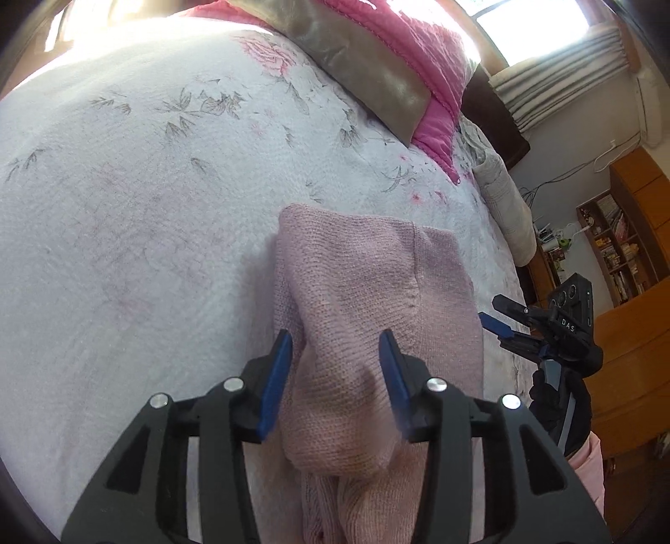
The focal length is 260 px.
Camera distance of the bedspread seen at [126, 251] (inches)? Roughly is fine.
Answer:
4 inches
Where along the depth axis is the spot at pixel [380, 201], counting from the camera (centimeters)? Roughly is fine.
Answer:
33 centimeters
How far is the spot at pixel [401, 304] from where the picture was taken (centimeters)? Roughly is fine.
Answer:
17 centimeters
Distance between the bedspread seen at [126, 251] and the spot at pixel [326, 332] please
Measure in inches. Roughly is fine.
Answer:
4 inches
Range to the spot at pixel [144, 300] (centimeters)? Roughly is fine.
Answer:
9 centimeters
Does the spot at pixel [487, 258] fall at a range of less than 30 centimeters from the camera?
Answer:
no
